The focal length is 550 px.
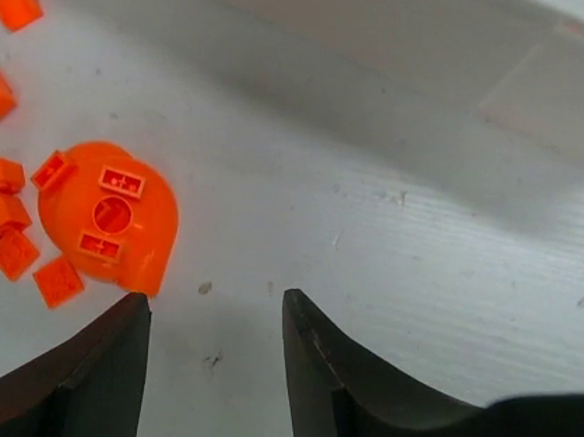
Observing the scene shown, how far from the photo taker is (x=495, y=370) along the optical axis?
19.2 cm

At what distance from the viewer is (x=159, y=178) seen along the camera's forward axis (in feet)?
0.678

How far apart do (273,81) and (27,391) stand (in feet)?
0.517

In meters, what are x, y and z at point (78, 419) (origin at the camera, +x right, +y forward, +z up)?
(-0.031, 0.077, -0.030)

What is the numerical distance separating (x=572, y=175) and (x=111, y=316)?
0.523ft

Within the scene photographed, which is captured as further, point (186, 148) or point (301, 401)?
point (186, 148)

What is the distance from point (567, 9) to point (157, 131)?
14.8 cm

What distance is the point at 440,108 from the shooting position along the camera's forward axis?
0.204 metres

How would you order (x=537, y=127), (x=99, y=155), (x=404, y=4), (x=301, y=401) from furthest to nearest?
1. (x=99, y=155)
2. (x=537, y=127)
3. (x=404, y=4)
4. (x=301, y=401)

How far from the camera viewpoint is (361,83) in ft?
0.681

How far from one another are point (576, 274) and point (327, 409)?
0.490 ft

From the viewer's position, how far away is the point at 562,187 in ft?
0.644

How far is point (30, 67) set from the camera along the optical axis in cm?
22.3

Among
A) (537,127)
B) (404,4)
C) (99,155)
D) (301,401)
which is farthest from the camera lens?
(99,155)

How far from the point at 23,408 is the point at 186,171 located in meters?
0.148

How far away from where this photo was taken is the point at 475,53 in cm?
14.9

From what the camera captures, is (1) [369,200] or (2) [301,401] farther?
(1) [369,200]

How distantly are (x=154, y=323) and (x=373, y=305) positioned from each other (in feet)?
0.268

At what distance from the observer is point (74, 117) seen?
0.218 meters

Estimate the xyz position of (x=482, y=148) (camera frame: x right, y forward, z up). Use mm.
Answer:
(66, 201, 24)

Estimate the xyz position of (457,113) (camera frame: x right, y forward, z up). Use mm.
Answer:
(58, 203, 37)

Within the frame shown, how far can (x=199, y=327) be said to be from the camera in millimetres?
204

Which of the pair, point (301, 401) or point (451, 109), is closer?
point (301, 401)
